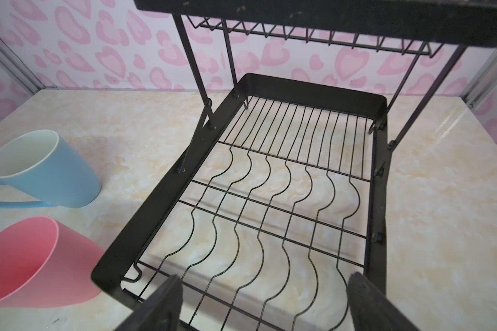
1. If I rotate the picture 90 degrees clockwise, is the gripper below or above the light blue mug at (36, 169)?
Below.
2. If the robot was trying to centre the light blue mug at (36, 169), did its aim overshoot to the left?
No.
